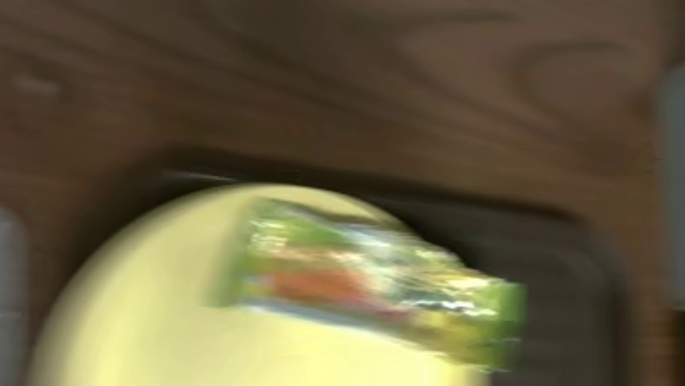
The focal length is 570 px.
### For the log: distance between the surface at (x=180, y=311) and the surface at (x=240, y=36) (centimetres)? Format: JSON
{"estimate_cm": 14.0}

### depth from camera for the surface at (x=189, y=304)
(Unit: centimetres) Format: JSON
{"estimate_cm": 25.5}

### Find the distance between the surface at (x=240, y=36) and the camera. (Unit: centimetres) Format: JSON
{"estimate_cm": 30.0}

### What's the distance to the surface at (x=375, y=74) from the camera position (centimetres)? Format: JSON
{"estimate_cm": 31.8}

